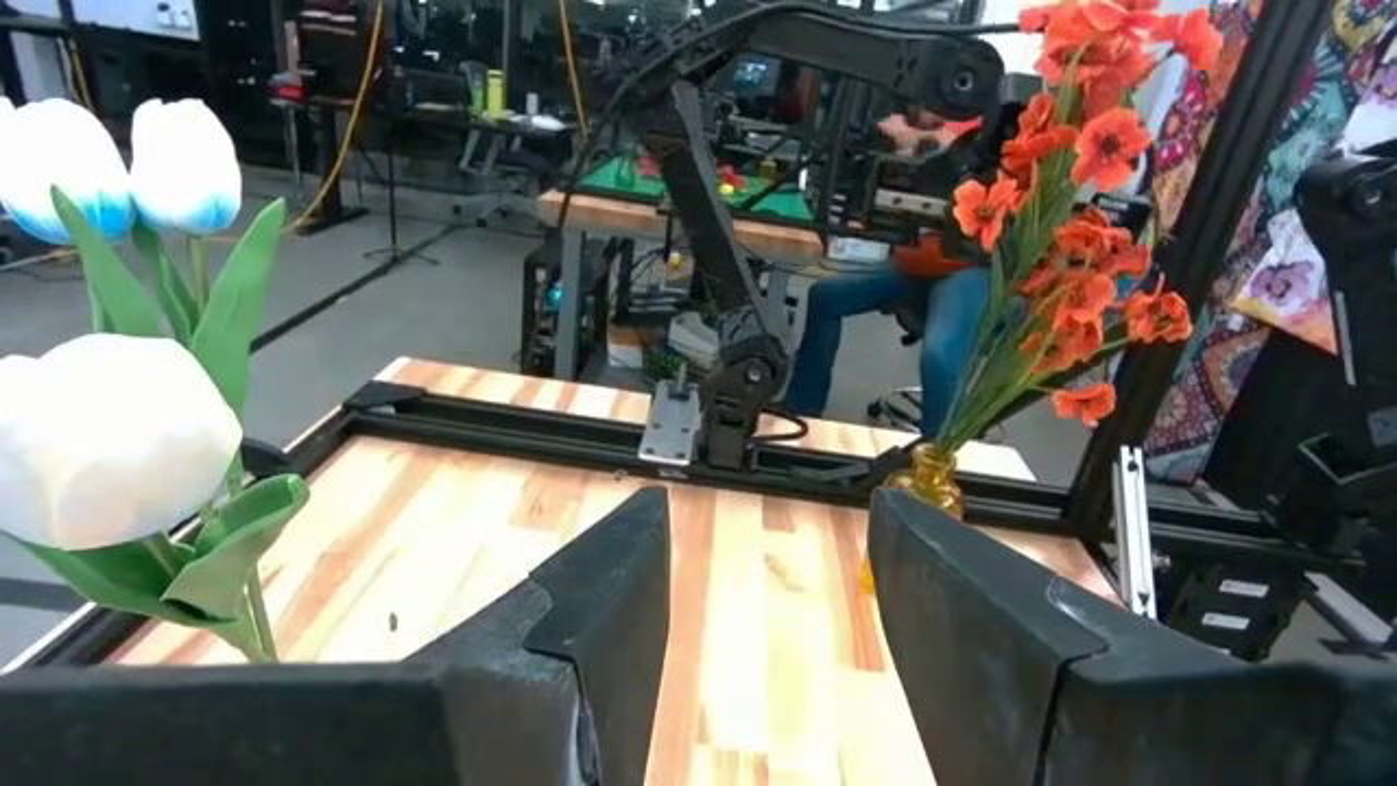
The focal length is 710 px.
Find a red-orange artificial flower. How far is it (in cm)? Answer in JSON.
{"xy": [1114, 140], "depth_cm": 38.7}
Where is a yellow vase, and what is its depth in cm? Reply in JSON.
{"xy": [928, 479], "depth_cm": 54.4}
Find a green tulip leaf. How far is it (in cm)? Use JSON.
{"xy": [177, 302], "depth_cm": 25.0}
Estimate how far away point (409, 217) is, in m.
4.658
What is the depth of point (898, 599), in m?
0.093
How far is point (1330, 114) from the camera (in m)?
2.146
